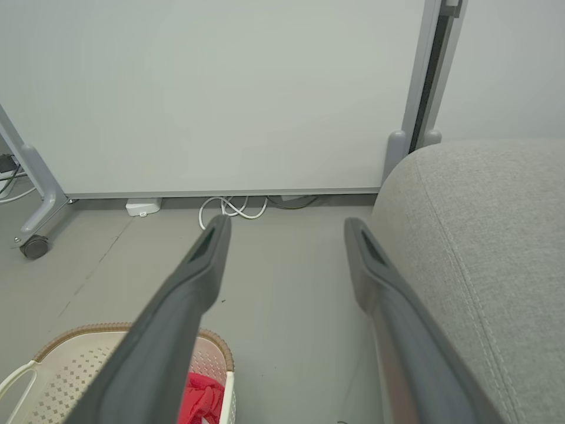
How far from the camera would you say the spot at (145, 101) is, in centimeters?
The camera is 64.9 cm from the spot at (145, 101).

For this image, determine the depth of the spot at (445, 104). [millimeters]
It's 609 mm away.

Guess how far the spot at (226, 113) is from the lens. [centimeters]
That's 65.6 cm.

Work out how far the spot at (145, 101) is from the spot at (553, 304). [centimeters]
Straight line: 75.0 cm.

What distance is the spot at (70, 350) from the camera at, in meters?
Its depth is about 0.420 m.

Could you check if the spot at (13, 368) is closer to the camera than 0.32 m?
No.

